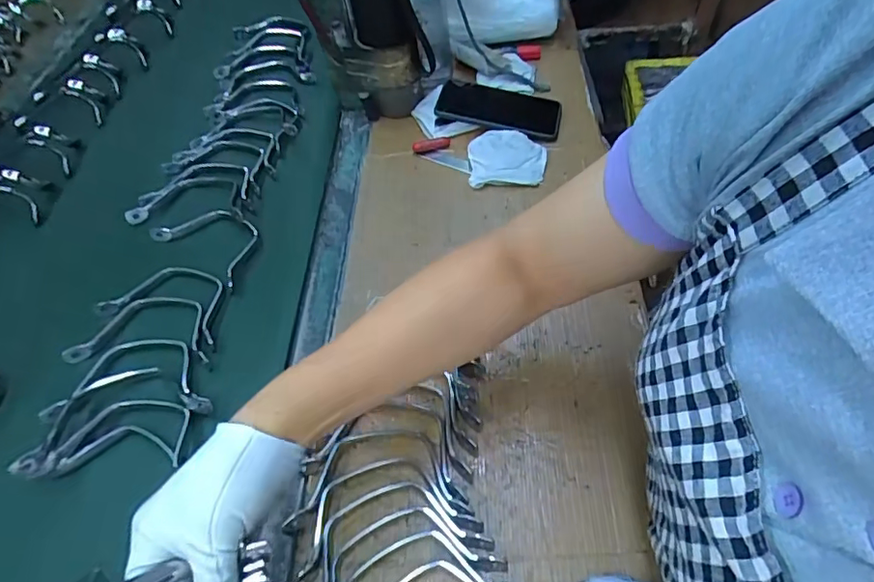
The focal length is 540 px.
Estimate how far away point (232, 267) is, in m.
0.606
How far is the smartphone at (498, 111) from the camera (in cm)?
73.1
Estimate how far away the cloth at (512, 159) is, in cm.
67.7
